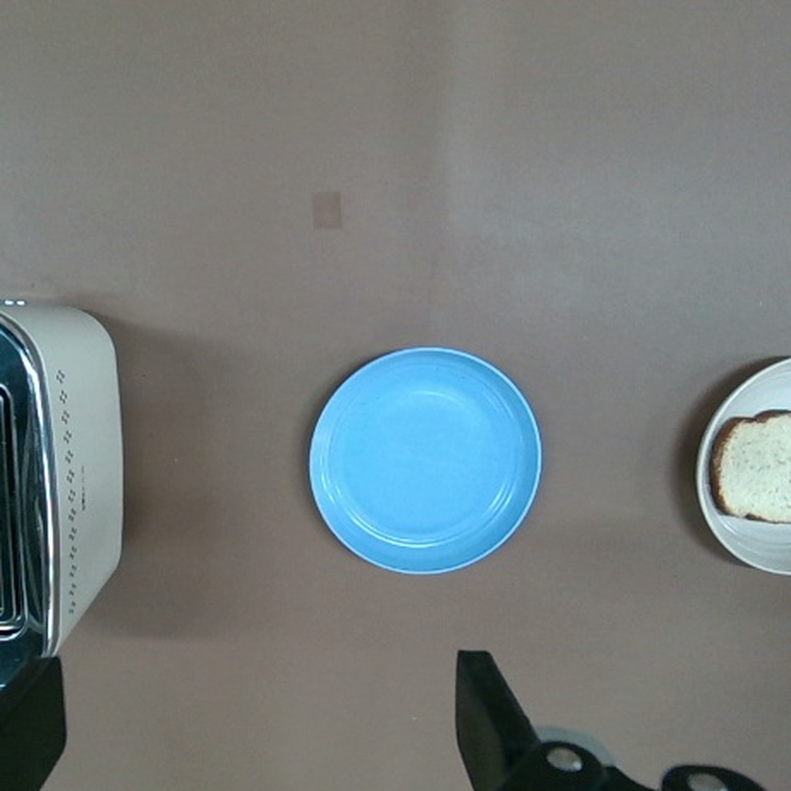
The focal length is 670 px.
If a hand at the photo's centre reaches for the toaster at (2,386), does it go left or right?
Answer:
left
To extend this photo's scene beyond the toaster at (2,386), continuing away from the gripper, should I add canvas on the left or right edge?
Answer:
left
